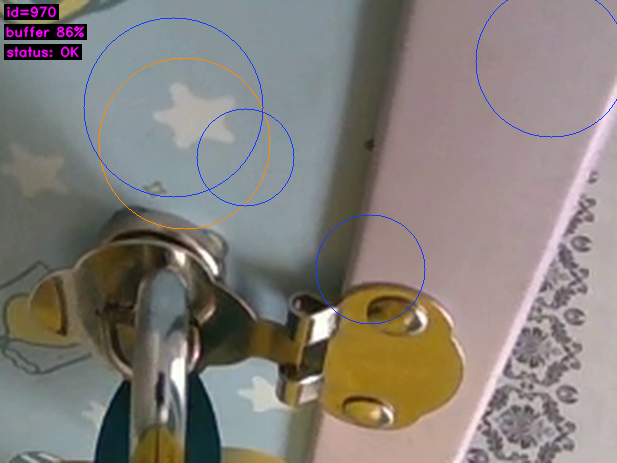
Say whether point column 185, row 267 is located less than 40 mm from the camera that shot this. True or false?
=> False
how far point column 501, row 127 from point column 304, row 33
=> 18 mm
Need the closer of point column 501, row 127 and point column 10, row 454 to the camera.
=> Point column 501, row 127
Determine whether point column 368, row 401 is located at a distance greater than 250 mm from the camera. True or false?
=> False
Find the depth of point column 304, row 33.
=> 75 mm
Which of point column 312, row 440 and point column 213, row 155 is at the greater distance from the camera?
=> Point column 312, row 440
